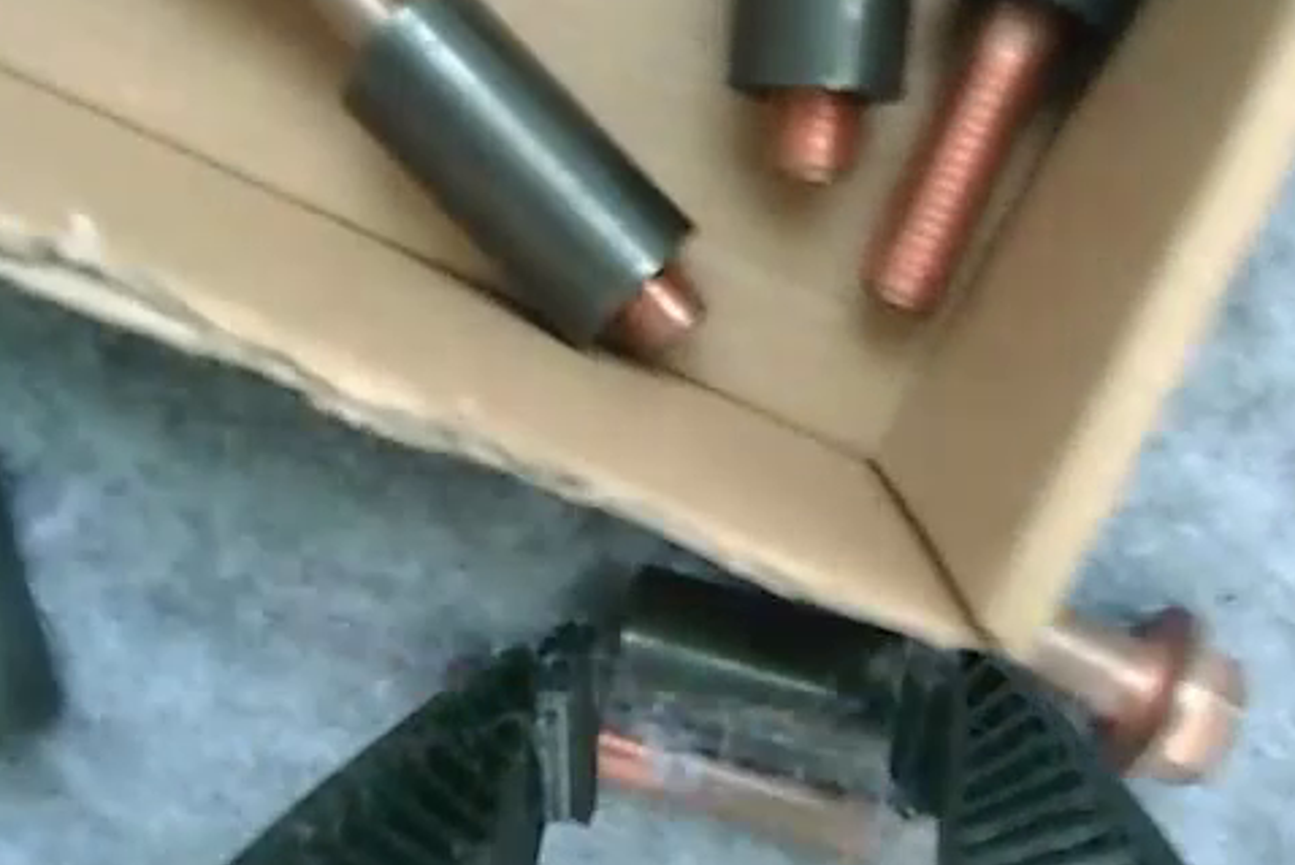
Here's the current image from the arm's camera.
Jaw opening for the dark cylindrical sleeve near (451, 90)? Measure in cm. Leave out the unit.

1.6

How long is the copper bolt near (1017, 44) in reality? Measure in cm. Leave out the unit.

3.2

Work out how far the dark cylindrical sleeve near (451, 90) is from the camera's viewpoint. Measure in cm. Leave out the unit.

11.5

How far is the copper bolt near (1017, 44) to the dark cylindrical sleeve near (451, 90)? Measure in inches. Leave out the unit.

2.1

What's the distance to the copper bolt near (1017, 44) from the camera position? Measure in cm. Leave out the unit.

11.8

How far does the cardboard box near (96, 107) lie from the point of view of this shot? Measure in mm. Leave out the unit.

134

